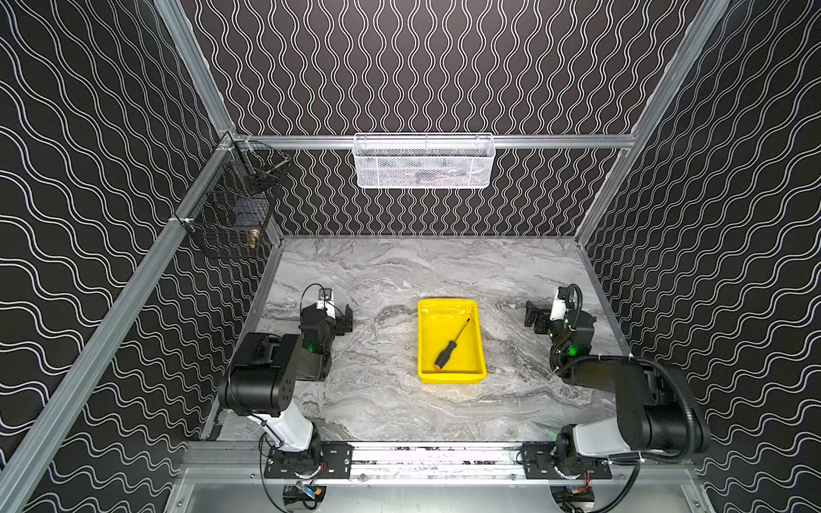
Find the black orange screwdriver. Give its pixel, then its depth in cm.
(443, 358), 89.7 cm
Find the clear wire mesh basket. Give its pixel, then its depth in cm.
(401, 157), 60.9 cm
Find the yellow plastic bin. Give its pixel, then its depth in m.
(450, 346), 0.931 m
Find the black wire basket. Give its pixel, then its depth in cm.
(230, 217), 95.3 cm
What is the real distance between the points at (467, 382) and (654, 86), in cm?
93.6
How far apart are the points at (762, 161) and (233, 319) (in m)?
1.32
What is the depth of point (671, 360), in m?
0.82
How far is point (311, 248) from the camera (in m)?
1.20
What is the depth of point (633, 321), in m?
0.97
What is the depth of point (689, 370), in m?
0.77
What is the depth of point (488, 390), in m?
0.87
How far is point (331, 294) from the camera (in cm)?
85.4
